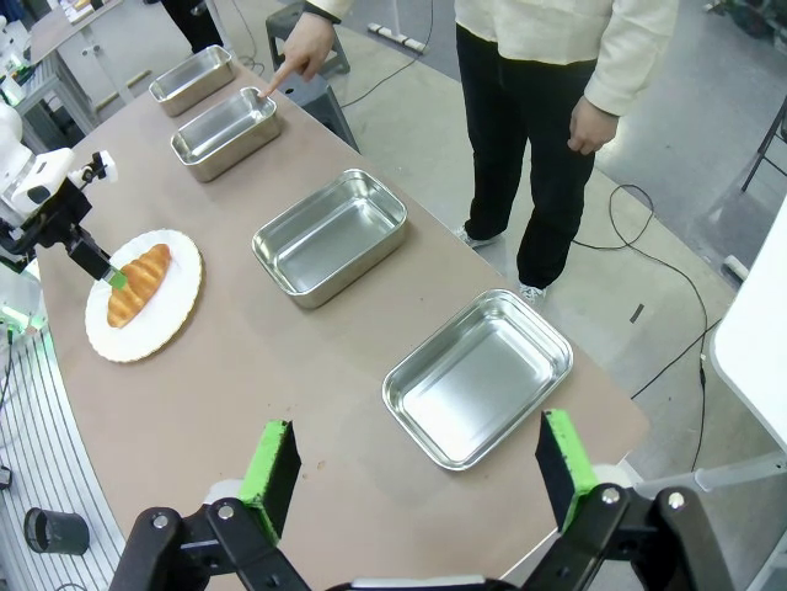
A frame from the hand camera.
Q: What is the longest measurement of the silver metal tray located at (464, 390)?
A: 18.4 centimetres
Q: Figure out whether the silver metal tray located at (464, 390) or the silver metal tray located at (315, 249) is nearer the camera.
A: the silver metal tray located at (464, 390)
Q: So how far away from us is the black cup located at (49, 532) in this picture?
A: 50.2 centimetres
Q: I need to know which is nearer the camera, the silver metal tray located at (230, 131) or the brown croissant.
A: the brown croissant
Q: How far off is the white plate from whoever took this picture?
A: 58.1 centimetres
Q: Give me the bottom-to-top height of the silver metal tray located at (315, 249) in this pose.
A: 5.3 centimetres
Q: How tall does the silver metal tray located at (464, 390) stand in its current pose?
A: 5.1 centimetres
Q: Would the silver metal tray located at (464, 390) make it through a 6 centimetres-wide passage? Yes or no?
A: no
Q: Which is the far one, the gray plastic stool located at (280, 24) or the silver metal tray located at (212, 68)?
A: the gray plastic stool
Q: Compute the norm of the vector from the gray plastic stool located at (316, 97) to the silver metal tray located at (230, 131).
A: 83.4 centimetres
